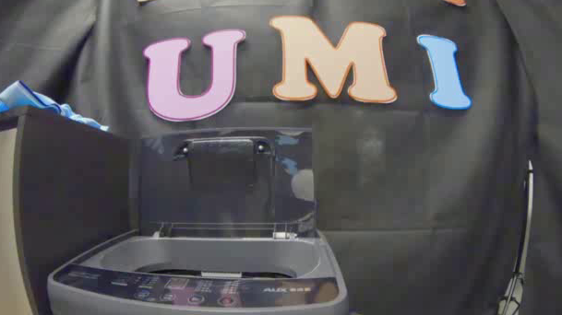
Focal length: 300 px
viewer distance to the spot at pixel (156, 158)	557 millimetres
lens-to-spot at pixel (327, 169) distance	737 millimetres
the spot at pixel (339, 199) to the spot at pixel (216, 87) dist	450 millimetres
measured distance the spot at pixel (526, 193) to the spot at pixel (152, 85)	1168 millimetres
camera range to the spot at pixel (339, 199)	730 millimetres
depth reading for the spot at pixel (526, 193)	703 millimetres
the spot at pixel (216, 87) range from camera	754 millimetres
